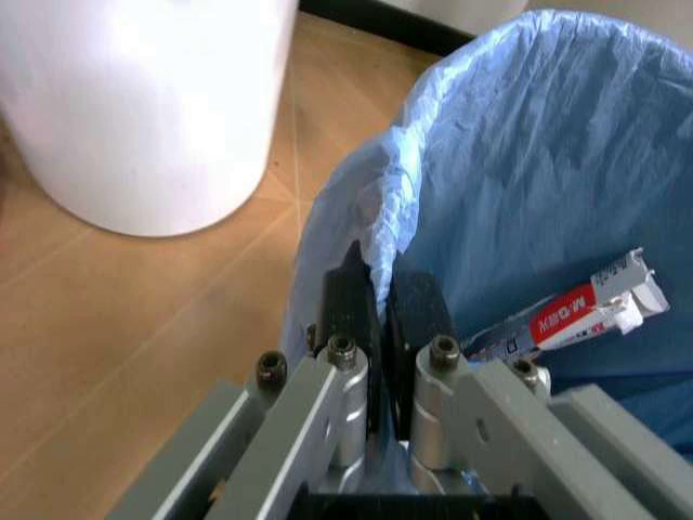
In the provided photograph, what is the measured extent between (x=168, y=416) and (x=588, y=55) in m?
0.423

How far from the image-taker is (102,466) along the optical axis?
0.343m

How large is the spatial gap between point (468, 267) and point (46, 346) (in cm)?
42.9

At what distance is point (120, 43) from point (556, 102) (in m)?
0.326

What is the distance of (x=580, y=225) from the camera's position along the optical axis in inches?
7.39

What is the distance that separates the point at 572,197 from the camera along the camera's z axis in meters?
0.182

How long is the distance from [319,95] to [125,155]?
0.416 m

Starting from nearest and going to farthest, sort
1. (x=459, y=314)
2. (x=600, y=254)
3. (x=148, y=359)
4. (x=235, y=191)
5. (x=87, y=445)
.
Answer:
(x=600, y=254), (x=459, y=314), (x=87, y=445), (x=148, y=359), (x=235, y=191)

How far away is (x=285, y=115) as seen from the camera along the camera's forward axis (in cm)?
64.6

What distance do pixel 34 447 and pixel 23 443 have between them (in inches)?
0.40

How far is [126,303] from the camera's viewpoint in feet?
1.362

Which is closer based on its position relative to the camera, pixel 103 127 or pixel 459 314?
pixel 459 314

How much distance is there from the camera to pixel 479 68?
136 millimetres

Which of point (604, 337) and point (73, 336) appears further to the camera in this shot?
point (73, 336)

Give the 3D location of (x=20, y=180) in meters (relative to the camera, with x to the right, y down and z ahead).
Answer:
(-0.406, -0.076, 0.433)

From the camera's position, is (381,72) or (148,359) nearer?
(148,359)

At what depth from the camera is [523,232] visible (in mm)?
196

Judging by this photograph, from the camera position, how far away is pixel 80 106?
1.097 feet

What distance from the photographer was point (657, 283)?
186 mm

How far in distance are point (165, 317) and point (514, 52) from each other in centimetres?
41.9

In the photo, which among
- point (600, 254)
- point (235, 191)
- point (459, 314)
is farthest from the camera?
point (235, 191)

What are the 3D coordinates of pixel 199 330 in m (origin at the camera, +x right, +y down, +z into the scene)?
(-0.178, 0.064, 0.431)

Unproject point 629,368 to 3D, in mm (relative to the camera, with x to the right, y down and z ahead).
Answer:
(165, 47, 201)
